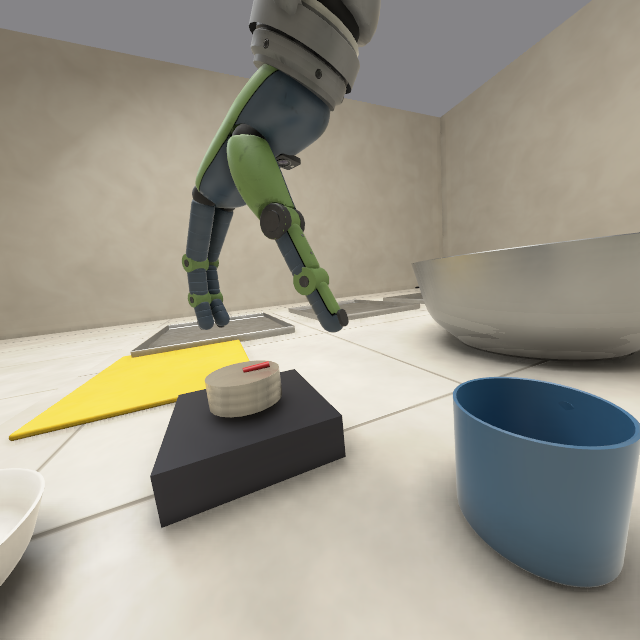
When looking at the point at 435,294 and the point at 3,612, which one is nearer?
the point at 3,612

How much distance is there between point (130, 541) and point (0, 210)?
11.596ft

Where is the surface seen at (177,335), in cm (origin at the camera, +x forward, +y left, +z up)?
(121.1, 68.4, -7.4)

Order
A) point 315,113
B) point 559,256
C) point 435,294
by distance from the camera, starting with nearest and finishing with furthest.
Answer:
point 315,113
point 559,256
point 435,294

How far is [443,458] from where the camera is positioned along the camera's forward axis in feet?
0.875

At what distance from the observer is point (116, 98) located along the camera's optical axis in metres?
2.446

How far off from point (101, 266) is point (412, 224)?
402.1cm

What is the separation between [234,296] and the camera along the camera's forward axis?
304.8 centimetres

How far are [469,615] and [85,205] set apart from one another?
3528 millimetres

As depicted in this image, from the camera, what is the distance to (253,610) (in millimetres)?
156

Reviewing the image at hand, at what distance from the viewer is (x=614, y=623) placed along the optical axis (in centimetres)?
13.6

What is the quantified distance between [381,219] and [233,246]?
2155mm

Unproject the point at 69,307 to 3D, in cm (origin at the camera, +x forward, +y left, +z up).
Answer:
(247.3, 245.6, 12.3)

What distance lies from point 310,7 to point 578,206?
3.834 meters

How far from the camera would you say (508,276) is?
434 mm

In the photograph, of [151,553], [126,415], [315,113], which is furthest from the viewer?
[126,415]

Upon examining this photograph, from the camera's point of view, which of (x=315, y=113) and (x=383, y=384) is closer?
(x=315, y=113)

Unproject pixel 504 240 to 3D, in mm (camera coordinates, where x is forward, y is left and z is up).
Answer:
(3337, -2441, 1052)

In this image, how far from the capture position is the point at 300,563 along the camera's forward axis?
180 millimetres

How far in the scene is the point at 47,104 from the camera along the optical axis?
89.36 inches

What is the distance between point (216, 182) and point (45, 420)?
0.528 metres

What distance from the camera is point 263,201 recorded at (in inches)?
5.89
